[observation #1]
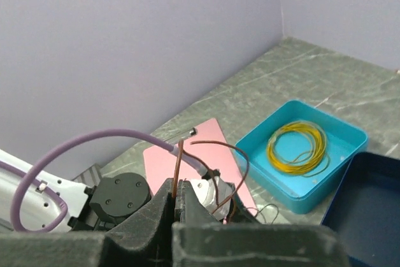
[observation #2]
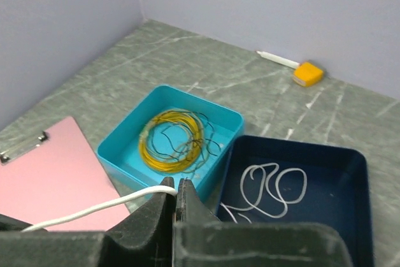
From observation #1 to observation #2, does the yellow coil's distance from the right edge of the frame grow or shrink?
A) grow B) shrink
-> A
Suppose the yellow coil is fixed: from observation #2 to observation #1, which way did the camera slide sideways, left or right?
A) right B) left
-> B
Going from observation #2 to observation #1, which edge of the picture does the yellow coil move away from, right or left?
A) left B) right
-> A
